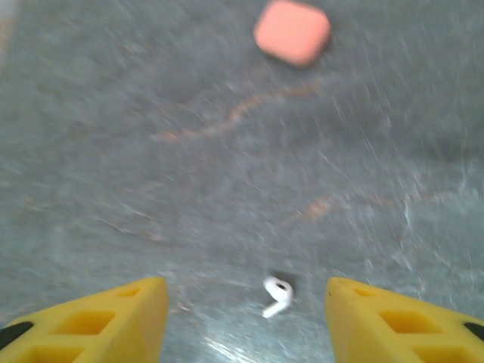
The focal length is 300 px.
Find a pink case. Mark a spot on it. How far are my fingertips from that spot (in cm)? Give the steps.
Where the fingertips would meet: at (246, 290), depth ≈ 9.3 cm
Pink case: at (292, 32), depth ≈ 23.8 cm
Ahead = object depth − fingertip depth = 23.8 − 9.3 = 14.5 cm
Right of the fingertips ≈ 3.8 cm
Down from the fingertips ≈ -15.4 cm
Distance = √(ahead² + right² + down²) = √(14.5² + 3.8² + (-15.4)²) = 21.5 cm
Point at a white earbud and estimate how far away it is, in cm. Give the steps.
Location: (276, 296)
Opposite edges: (277, 313), (279, 279)
Span in pixels = √((279 − 277)² + (313 − 279)²) = 34 px
Actual span ≈ 2.7 cm
Distance = focal length × actual span ÷ span in pixels = 300 × 2.7 ÷ 34 = 23.8 cm
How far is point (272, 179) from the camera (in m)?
0.247
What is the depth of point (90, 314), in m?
0.071
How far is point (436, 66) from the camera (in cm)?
20.8
